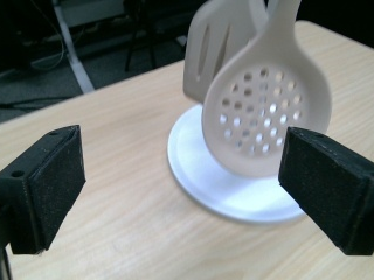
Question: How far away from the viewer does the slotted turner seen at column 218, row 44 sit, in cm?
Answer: About 22.5 centimetres

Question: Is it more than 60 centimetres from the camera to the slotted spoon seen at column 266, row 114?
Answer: Nope

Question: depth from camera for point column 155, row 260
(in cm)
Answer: About 26.0 centimetres

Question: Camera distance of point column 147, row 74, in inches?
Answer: About 18.9 inches

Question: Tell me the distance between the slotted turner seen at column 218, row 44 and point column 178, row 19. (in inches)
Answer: About 40.1 inches

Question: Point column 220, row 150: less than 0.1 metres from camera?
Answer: Nope

